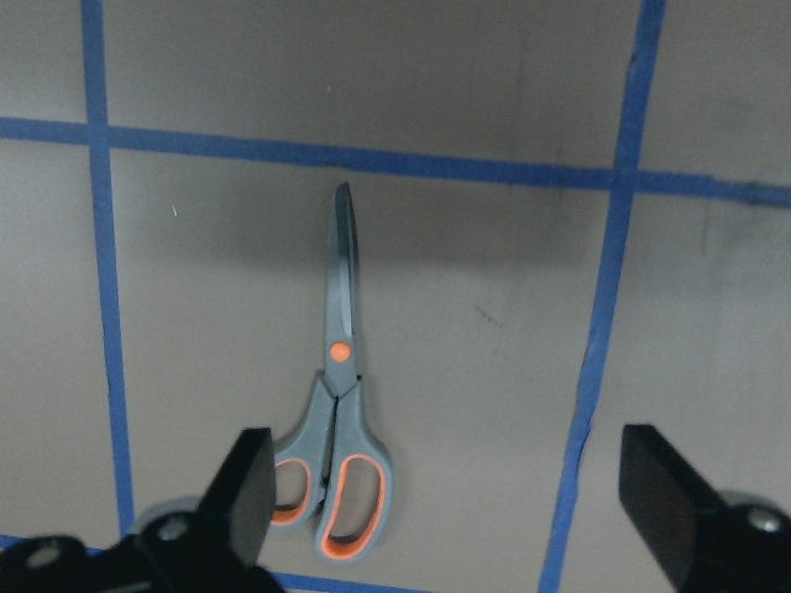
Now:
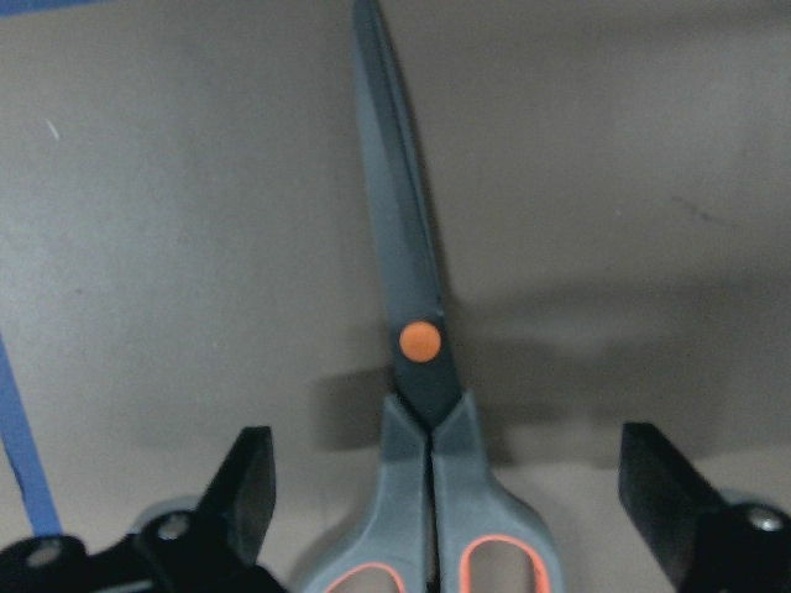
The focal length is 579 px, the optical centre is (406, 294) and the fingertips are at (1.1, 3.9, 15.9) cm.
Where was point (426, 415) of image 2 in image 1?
[337, 388]
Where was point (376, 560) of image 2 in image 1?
[298, 457]
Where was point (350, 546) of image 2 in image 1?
[286, 447]
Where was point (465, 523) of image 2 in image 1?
[347, 446]
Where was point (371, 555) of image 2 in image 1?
[296, 454]
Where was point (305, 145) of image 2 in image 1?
[299, 248]
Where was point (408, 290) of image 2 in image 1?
[339, 326]
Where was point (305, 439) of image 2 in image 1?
[272, 391]
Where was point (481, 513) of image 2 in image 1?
[356, 442]
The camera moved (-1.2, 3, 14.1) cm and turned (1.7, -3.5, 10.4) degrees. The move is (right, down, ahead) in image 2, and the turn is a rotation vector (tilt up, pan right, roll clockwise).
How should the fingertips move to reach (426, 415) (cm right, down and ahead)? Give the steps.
Match in image 1: (337, 388)
Lens distortion: small
With the camera's turn undone = (337, 388) rotated by (-1.7, 3.5, -10.4) degrees = (392, 413)
Parallax in x = 392 − 426 = -34 px
Pixels from centre = 392 − 406 = -14 px
Depth = (focal length × move right − pixels from centre × move ahead) ÷ parallax = (579 × (-1.2) − (-14) × 14.1) ÷ (-34) = (-694.8 − (-197.4)) ÷ (-34) = -497.4 ÷ (-34) = 14.6 cm
Right of the camera = (x − centre x) × depth ÷ focal length = (426 − 406) × 14.6 ÷ 579 = 0.5 cm
Down from the camera = (y − centre y) × depth ÷ focal length = (415 − 294) × 14.6 ÷ 579 = 3.1 cm
From the fingertips = (right, down, depth) − fingertips = (0.5, 3.1, 14.6) − (1.1, 3.9, 15.9) = (-0.6, -0.8, -1.3) cm
Would closing now pinch that exact spot? maybe
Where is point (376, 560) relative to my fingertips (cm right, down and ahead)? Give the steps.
Match in image 1: (298, 457)
Lens distortion: small
With the camera's turn undone = (298, 457) rotated by (-1.7, 3.5, -10.4) degrees = (366, 488)
Parallax in y = 488 − 560 = -72 px
Pixels from centre = 488 − 294 = 194 px
Depth = (focal length × move down − pixels from centre × move ahead) ÷ parallax = (579 × 3 − 194 × 14.1) ÷ (-72) = (1737 − 2735.4) ÷ (-72) = -998.4 ÷ (-72) = 13.9 cm
Right of the camera = (x − centre x) × depth ÷ focal length = (376 − 406) × 13.9 ÷ 579 = -0.7 cm
Down from the camera = (y − centre y) × depth ÷ focal length = (560 − 294) × 13.9 ÷ 579 = 6.4 cm
From the fingertips = (right, down, depth) − fingertips = (-0.7, 6.4, 13.9) − (1.1, 3.9, 15.9) = (-1.8, 2.5, -2.0) cm
Would closing now pinch that exact spot? no
